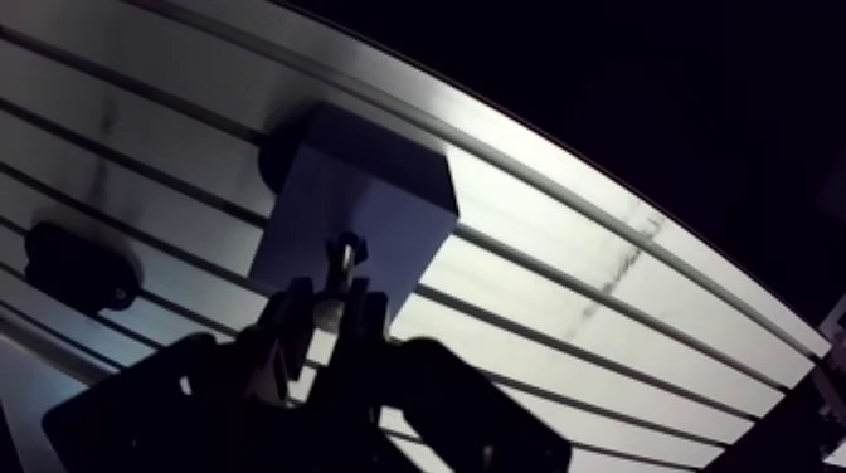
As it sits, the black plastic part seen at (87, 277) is 27 millimetres tall.
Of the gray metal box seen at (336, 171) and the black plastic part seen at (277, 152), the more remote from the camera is the black plastic part.
